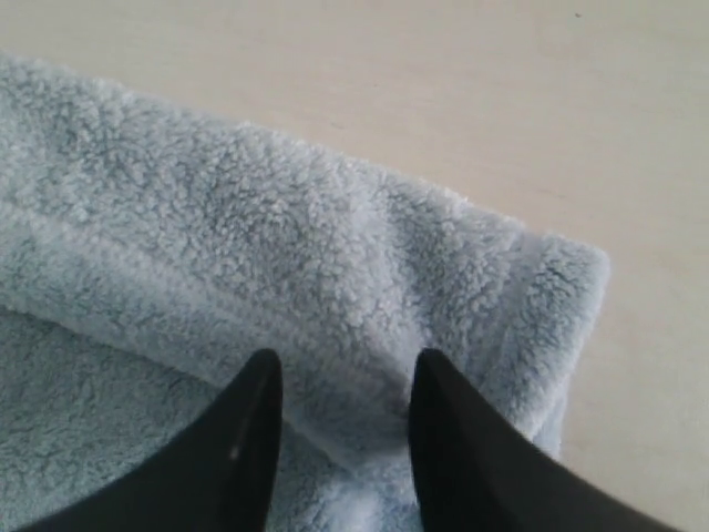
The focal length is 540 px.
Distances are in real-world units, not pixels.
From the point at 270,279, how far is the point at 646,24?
14.2cm

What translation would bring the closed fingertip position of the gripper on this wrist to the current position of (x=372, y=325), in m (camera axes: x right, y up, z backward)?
(0.005, 0.014, -0.001)

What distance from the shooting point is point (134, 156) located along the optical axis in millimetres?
130

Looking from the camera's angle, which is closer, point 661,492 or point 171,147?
point 171,147

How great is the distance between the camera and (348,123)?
15.3cm

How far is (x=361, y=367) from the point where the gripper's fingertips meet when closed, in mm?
6

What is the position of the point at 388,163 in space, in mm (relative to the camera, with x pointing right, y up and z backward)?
(10, 23, -153)

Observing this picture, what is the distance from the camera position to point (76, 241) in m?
0.124

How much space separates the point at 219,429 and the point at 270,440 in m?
0.020

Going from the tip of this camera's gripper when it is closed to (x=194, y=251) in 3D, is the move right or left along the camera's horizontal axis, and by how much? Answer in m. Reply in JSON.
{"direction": "left", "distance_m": 0.036}

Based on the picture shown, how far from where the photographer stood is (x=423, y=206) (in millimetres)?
131

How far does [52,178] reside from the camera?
12.9cm

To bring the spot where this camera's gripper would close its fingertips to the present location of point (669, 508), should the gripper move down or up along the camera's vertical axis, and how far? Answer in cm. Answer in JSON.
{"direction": "down", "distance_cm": 4.0}

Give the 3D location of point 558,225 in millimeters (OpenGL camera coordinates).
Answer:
(59, 6, -158)

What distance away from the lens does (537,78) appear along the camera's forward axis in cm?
16.3

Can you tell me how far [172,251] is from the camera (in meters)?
0.125

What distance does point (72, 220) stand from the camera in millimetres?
126

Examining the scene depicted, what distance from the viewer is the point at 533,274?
12.8 cm

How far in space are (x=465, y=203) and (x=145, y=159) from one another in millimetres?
77

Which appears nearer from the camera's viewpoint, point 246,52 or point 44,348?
point 44,348

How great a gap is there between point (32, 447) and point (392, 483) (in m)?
0.083

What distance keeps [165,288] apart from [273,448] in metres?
0.044

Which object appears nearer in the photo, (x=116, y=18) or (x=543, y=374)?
(x=543, y=374)

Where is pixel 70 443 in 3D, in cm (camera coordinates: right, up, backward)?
(-6.5, -4.6, -12.7)
